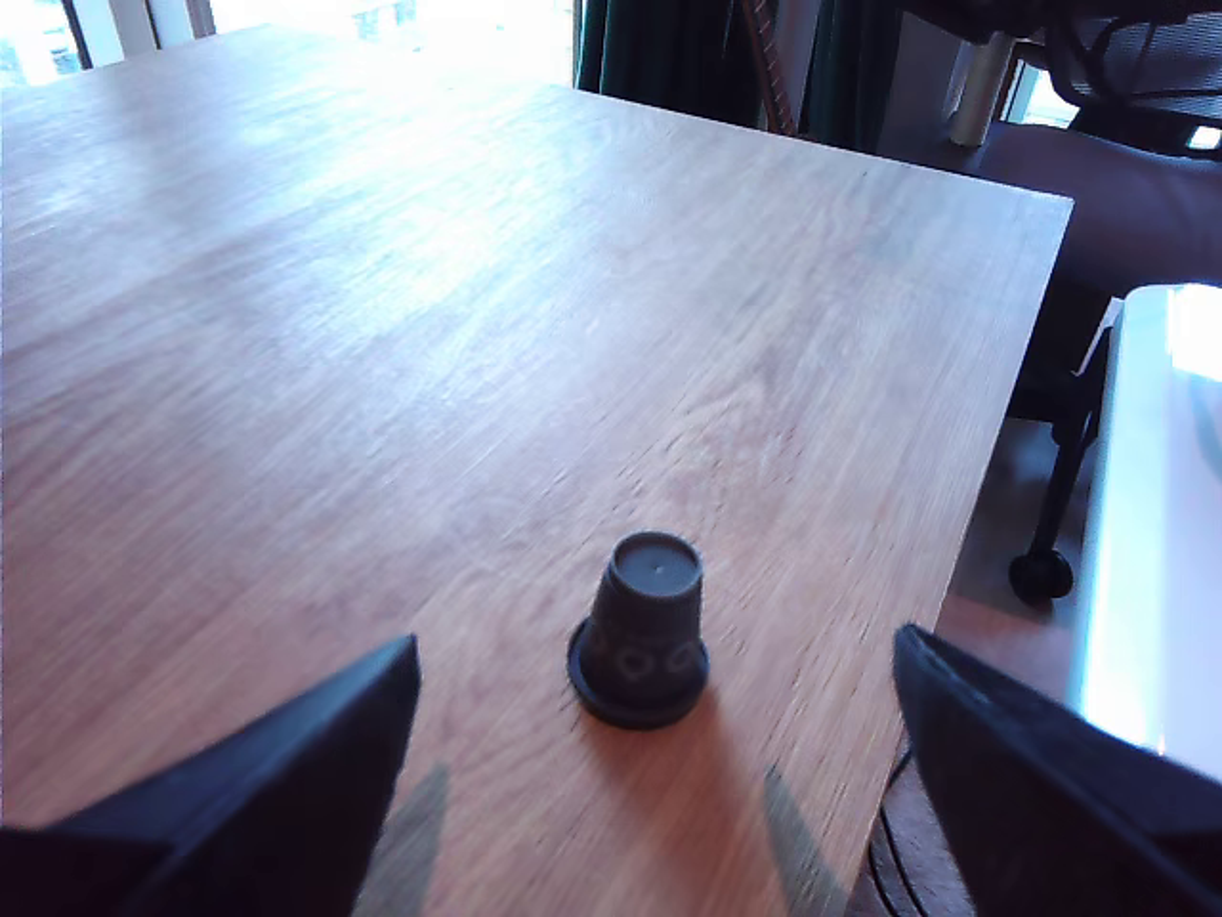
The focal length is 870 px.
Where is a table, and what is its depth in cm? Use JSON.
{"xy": [289, 289], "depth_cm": 37.1}
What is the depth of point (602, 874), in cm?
18.7
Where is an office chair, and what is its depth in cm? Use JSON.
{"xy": [1108, 172], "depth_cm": 107.0}
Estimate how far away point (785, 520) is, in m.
0.28
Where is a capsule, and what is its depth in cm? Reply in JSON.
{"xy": [642, 627], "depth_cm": 19.9}
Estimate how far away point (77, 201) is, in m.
0.43
